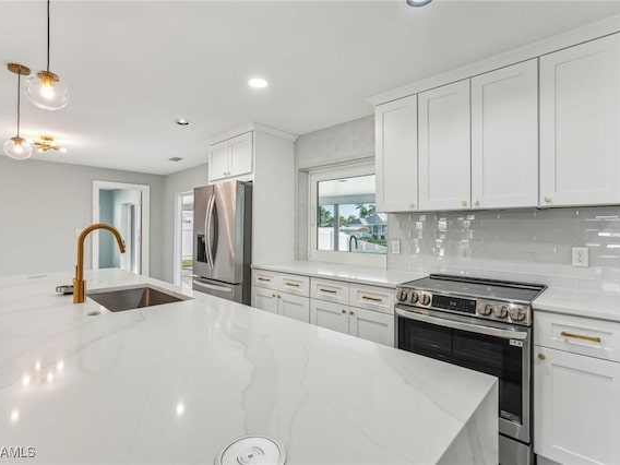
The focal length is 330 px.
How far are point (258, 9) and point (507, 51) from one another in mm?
1480

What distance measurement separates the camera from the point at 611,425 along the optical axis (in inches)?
59.7

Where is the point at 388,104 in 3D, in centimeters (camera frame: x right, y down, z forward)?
(61, -100, 259)

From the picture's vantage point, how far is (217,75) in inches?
91.5

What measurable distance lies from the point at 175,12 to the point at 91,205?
4.83 metres

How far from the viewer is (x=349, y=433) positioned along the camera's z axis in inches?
23.5

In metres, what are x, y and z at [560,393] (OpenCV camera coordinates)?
(1.23, 0.79, 1.63)

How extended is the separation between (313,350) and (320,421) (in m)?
0.37

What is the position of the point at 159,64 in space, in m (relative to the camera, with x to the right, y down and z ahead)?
(-0.99, -1.10, 2.16)

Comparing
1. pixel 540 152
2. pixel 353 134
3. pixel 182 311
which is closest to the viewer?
pixel 182 311

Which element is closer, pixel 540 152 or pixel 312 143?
pixel 540 152

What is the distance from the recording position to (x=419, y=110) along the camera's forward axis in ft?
7.90

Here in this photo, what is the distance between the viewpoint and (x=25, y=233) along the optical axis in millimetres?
4854

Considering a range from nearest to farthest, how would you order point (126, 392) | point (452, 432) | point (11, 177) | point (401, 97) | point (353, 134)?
1. point (452, 432)
2. point (126, 392)
3. point (401, 97)
4. point (353, 134)
5. point (11, 177)

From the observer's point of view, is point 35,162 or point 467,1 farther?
point 35,162

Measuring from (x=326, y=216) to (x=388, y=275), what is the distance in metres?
1.27

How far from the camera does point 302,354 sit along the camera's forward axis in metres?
0.98

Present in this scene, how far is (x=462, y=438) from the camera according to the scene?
2.07 feet

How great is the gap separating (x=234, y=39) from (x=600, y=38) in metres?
1.96

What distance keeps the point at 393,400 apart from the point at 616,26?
2.18 metres

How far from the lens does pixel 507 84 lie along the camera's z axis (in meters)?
2.02

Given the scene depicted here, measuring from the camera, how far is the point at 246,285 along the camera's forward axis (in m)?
3.24

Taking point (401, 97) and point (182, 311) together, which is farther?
point (401, 97)
